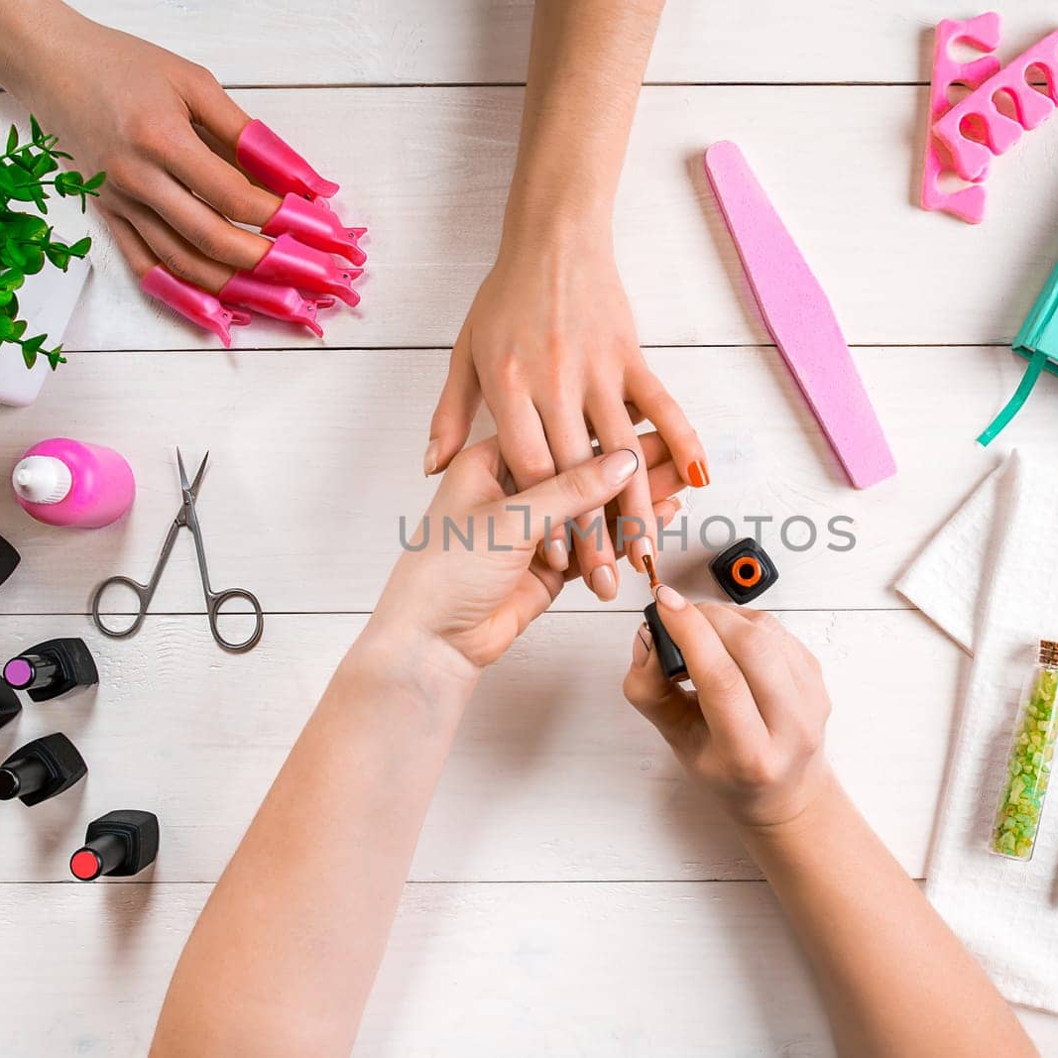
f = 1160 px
camera-nearest of the surface at column 389, row 640 and the pink nail file at column 798, row 317 = surface at column 389, row 640
the glass bottle with cork at column 1032, row 754 depth from viewpoint (m) = 0.54
distance camera to the pink lotion bottle at column 73, row 484 (m) = 0.52
the surface at column 887, row 605 z-depth (m) = 0.56
the surface at column 375, row 86 depth estimate (m) = 0.57
measured depth of the surface at column 852, row 890 (m) = 0.51
